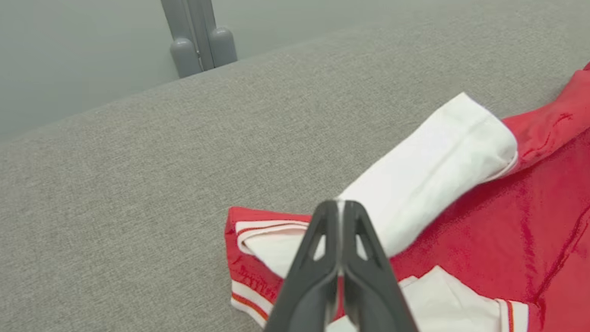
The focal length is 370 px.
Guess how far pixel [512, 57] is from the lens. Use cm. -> 40.7 centimeters
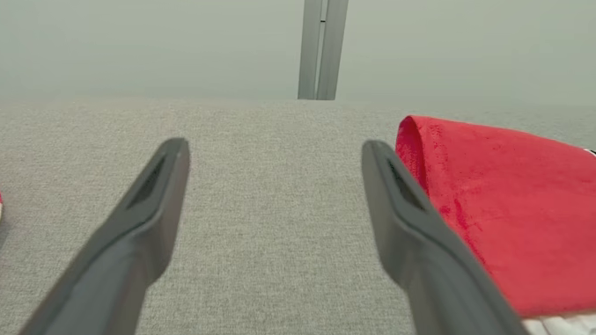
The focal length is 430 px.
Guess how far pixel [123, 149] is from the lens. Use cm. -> 39.2 centimeters
